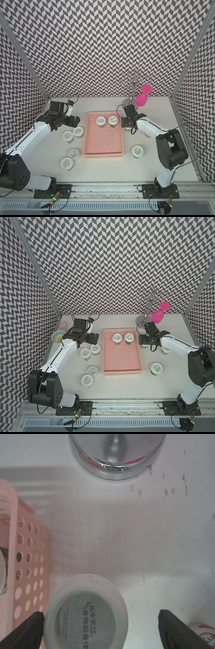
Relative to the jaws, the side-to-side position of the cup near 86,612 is 1 cm to the left.
